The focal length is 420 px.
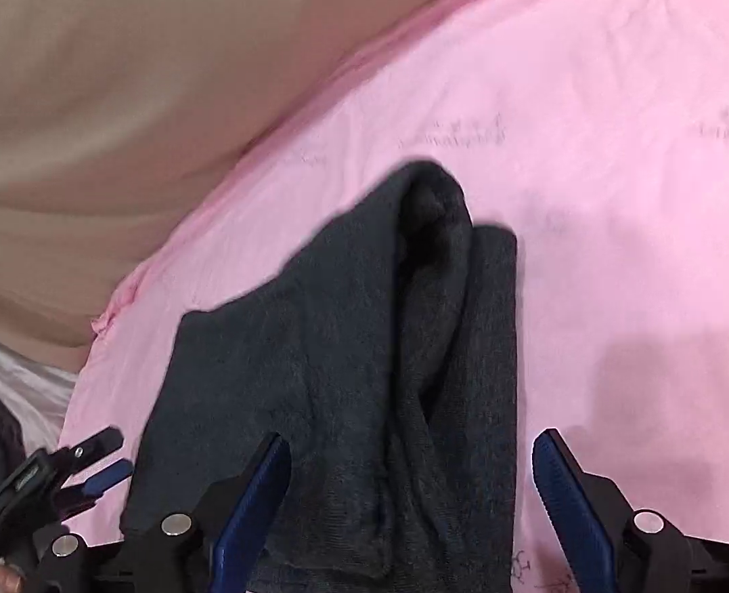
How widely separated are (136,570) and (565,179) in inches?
9.96

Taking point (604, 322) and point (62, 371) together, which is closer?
point (604, 322)

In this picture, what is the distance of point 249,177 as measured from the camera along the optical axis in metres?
0.568

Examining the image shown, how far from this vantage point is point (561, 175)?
0.720ft

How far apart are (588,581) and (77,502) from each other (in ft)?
1.328

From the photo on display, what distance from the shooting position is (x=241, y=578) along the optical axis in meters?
0.070

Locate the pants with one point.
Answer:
(355, 393)

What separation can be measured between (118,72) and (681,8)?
22.89 inches

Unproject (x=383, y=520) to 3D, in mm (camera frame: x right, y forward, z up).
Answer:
(5, 132, -77)

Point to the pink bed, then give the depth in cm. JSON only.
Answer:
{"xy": [714, 256], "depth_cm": 13.1}

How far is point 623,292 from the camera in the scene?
15.5 cm

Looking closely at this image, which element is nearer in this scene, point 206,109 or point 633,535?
point 633,535

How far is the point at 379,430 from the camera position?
0.147 m

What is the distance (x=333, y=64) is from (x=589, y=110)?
11.85 inches

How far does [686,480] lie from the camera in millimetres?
97

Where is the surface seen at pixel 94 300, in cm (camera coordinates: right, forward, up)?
(-62.3, 82.4, 0.1)

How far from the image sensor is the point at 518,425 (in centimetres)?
15.4

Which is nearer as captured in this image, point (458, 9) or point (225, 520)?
point (225, 520)

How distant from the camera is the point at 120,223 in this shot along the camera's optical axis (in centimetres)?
63.0
